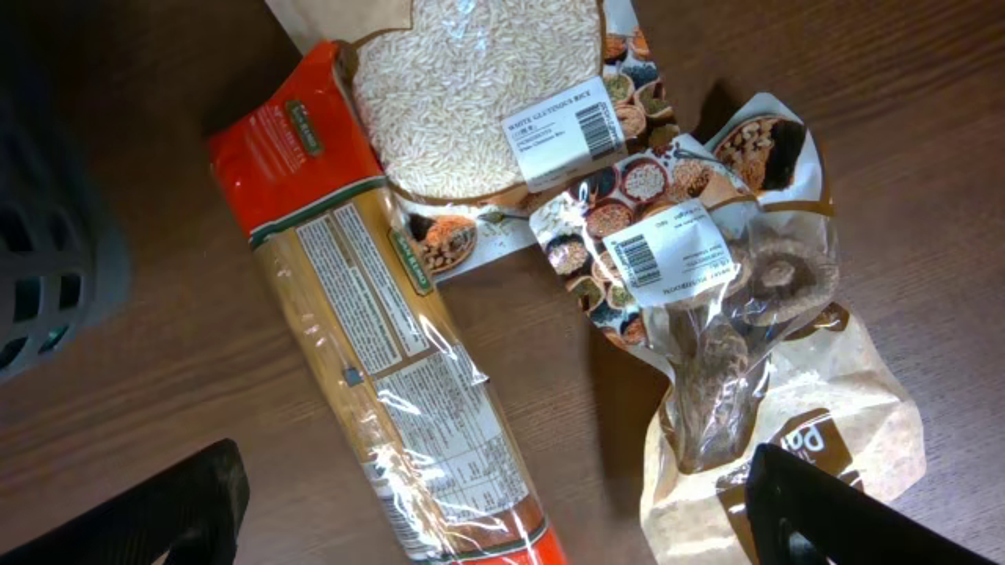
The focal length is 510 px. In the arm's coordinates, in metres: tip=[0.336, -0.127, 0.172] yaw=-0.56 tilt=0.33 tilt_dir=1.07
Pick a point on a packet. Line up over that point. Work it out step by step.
Packet: pixel (322, 220)
Where the gripper would land: (506, 311)
Offset right in the picture: about -0.081 m
Offset up in the picture: about 0.047 m
Picture right, in the arm's axes = (cos(yaw), sin(yaw)) = (cos(-0.56), sin(-0.56)) = (0.847, -0.531)
Picture up, in the arm's axes = (-sin(yaw), cos(yaw)) = (0.531, 0.847)
Move = offset right * picture right + offset up * picture up = -0.081 * (0.847, -0.531) + 0.047 * (0.531, 0.847) = (-0.044, 0.083) m
New position = tip + move = (0.336, -0.127) + (-0.044, 0.083) = (0.292, -0.044) m
Length of the move = sqrt((-0.044)^2 + 0.083^2) = 0.094 m
Lined up before moving (within 0.02 m)? 0.094 >= 0.02, so no
